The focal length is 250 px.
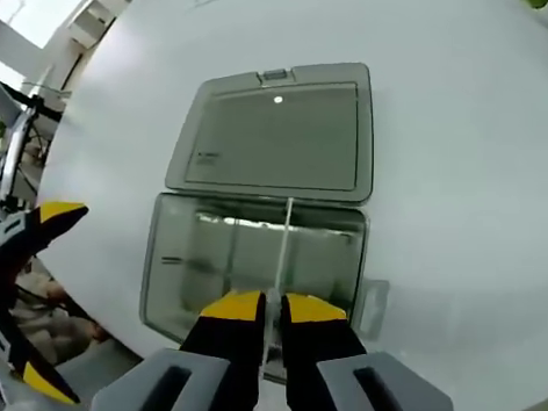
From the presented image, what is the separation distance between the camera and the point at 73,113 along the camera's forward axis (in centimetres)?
44.4

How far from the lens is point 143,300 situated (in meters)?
0.172

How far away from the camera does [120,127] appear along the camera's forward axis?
0.316 meters

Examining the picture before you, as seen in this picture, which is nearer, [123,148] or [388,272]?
[388,272]

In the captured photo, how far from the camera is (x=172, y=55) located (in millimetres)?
310

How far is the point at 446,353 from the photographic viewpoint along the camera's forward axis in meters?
0.124

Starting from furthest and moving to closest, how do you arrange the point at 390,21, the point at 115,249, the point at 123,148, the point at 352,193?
the point at 123,148 → the point at 115,249 → the point at 390,21 → the point at 352,193

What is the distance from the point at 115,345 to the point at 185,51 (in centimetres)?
42.5

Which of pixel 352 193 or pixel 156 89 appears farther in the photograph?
pixel 156 89

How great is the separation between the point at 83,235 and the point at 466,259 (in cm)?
46.9

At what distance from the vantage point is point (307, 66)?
17.8cm

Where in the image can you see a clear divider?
(281, 231)

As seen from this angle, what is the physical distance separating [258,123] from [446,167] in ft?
0.508

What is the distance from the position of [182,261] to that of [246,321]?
5.80 inches

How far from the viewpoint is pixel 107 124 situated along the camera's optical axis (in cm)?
33.7

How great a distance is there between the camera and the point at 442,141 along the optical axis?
0.514ft

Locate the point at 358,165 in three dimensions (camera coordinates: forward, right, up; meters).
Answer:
(0.151, 0.054, 0.025)

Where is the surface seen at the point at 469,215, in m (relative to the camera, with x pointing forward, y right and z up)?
(0.140, 0.144, -0.011)
